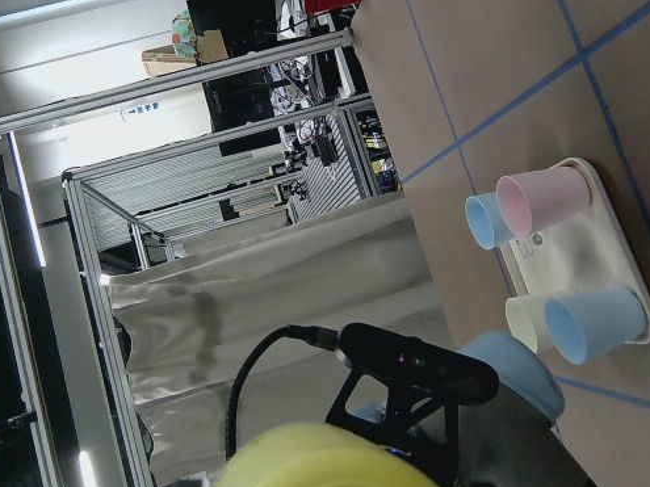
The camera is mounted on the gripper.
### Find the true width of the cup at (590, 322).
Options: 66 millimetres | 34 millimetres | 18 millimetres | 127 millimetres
66 millimetres

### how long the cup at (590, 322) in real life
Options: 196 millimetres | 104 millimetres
104 millimetres

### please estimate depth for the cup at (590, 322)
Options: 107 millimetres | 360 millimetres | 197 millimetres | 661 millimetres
661 millimetres

